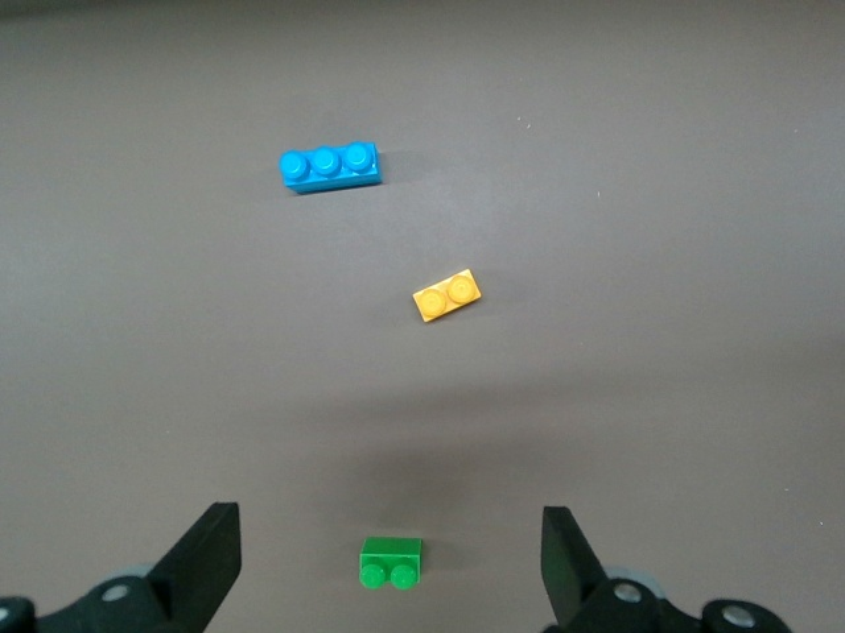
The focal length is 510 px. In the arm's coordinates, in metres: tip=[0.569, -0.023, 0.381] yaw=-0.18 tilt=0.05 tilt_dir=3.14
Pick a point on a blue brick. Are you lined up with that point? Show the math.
Blue brick: pixel (347, 165)
Going straight down, the gripper lands at: (434, 345)
Gap right in the picture ≈ -0.080 m
Gap up in the picture ≈ 0.183 m
Picture right, in the arm's axes = (cos(yaw), sin(yaw)) = (cos(-0.18), sin(-0.18)) = (0.984, -0.179)
Picture up, in the arm's axes = (-sin(yaw), cos(yaw)) = (0.179, 0.984)
Move = gap right * picture right + gap up * picture up = -0.080 * (0.984, -0.179) + 0.183 * (0.179, 0.984) = (-0.046, 0.194) m
Target = tip + move = (0.569, -0.023) + (-0.046, 0.194) = (0.523, 0.171) m
Length of the move = sqrt((-0.046)^2 + 0.194^2) = 0.199 m
Lined up (within 0.02 m)? 0.199 >= 0.02, so no
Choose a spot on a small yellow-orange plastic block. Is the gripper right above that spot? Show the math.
Small yellow-orange plastic block: pixel (456, 290)
Going straight down, the gripper lands at: (434, 345)
Gap right in the picture ≈ 0.024 m
Gap up in the picture ≈ 0.060 m
Picture right, in the arm's axes = (cos(yaw), sin(yaw)) = (cos(-0.18), sin(-0.18)) = (0.984, -0.179)
Picture up, in the arm's axes = (-sin(yaw), cos(yaw)) = (0.179, 0.984)
Move = gap right * picture right + gap up * picture up = 0.024 * (0.984, -0.179) + 0.060 * (0.179, 0.984) = (0.034, 0.055) m
Target = tip + move = (0.569, -0.023) + (0.034, 0.055) = (0.603, 0.032) m
Length of the move = sqrt(0.034^2 + 0.055^2) = 0.065 m
Lined up (within 0.02 m)? 0.065 >= 0.02, so no
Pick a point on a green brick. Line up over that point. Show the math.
Green brick: pixel (388, 557)
Going straight down, the gripper lands at: (434, 345)
Gap right in the picture ≈ -0.049 m
Gap up in the picture ≈ -0.216 m
Picture right, in the arm's axes = (cos(yaw), sin(yaw)) = (cos(-0.18), sin(-0.18)) = (0.984, -0.179)
Picture up, in the arm's axes = (-sin(yaw), cos(yaw)) = (0.179, 0.984)
Move = gap right * picture right + gap up * picture up = -0.049 * (0.984, -0.179) + (-0.216) * (0.179, 0.984) = (-0.087, -0.204) m
Target = tip + move = (0.569, -0.023) + (-0.087, -0.204) = (0.482, -0.227) m
Length of the move = sqrt((-0.087)^2 + (-0.204)^2) = 0.222 m
Lined up before the move (within 0.02 m)? 0.222 >= 0.02, so no
